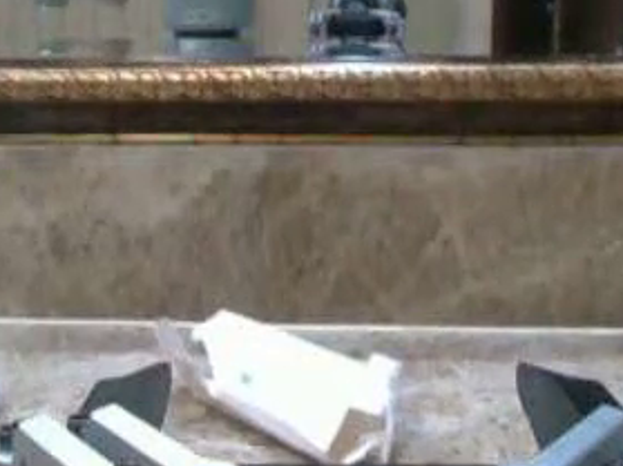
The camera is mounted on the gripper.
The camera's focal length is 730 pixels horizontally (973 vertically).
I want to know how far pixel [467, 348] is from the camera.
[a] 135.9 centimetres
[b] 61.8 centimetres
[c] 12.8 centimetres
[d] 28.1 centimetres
b
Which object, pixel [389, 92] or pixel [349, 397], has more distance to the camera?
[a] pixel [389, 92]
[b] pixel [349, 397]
a
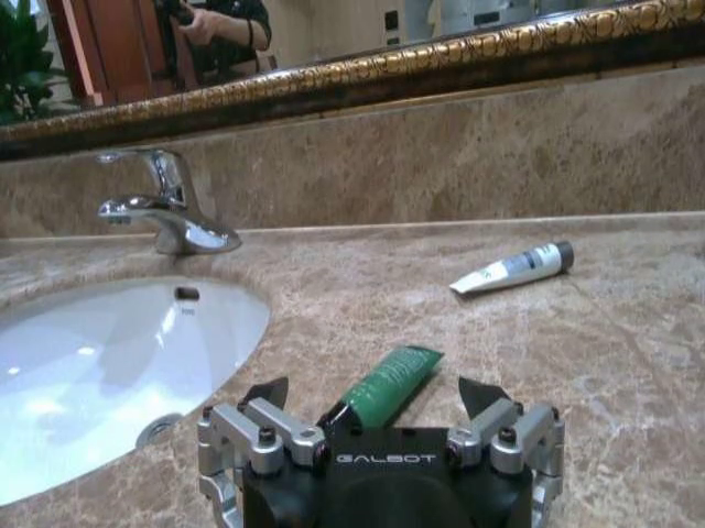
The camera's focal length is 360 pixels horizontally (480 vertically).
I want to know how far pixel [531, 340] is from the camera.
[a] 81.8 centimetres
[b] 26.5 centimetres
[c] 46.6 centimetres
b
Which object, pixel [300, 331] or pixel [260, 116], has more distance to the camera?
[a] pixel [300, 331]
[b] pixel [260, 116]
b
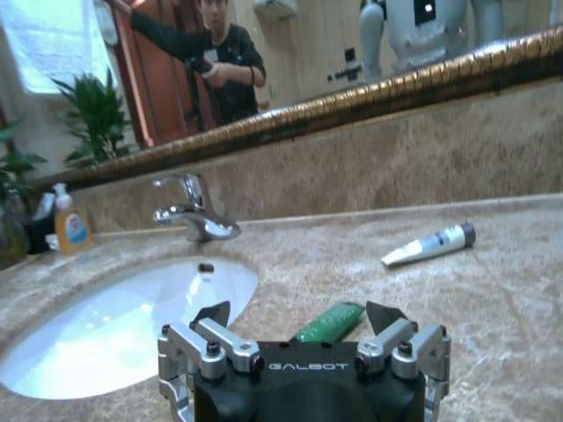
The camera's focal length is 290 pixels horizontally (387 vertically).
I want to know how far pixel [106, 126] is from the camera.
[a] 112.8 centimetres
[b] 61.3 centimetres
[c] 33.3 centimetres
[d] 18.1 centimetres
a
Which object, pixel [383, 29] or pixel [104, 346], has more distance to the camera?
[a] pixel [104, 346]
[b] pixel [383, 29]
b
